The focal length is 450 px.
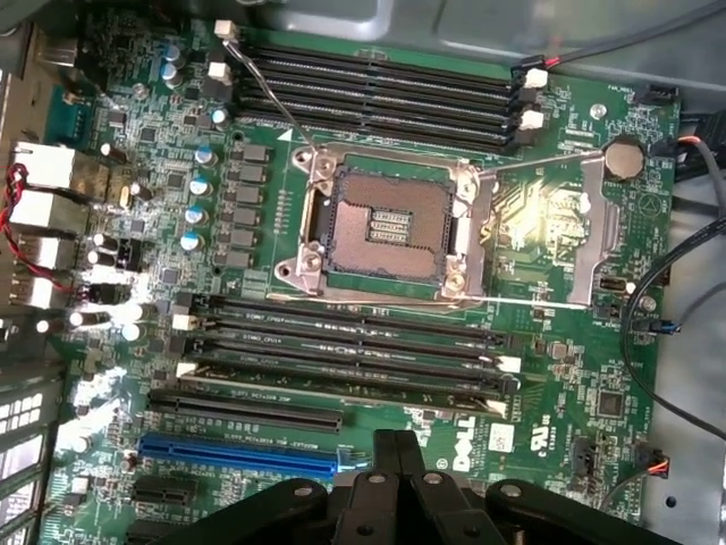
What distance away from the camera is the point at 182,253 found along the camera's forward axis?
0.215m

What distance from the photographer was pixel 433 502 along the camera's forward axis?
0.094 meters

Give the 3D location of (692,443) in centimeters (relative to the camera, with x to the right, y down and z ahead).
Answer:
(17.3, 8.7, 23.1)

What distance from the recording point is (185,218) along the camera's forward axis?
20.7 centimetres

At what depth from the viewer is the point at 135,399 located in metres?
0.210

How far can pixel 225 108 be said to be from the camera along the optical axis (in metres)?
0.213

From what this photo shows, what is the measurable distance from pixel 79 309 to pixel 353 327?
0.130m

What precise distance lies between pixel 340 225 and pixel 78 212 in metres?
0.122

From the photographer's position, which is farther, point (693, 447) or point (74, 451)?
point (693, 447)

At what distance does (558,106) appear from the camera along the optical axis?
8.95 inches

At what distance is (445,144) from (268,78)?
93mm

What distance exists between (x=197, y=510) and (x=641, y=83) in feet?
0.997

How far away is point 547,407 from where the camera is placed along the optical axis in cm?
21.9

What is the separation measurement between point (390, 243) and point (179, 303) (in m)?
0.100

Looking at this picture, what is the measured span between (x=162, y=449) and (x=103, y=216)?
0.372ft

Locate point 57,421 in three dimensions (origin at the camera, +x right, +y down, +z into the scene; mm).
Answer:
(-144, 68, 209)

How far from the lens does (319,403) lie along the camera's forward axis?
0.214 metres

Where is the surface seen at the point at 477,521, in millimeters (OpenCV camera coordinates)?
(22, 46, 84)

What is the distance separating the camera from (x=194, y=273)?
214 mm

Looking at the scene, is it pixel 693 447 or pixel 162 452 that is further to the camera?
pixel 693 447
